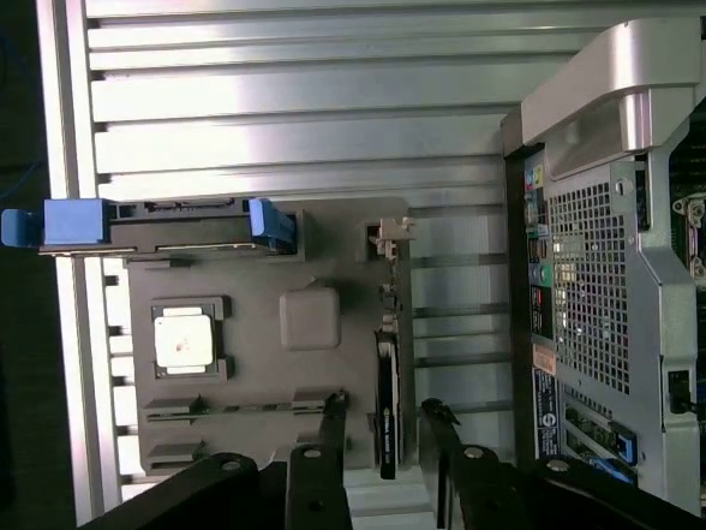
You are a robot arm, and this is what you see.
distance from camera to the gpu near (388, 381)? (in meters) 0.295 meters.
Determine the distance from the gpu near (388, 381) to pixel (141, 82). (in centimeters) 29.8 centimeters.
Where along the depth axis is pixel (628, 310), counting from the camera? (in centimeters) 23.3 centimeters.
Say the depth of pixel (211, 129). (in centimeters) 37.4 centimeters.
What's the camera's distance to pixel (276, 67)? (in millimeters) 374 millimeters.
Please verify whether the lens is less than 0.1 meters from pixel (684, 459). Nope.
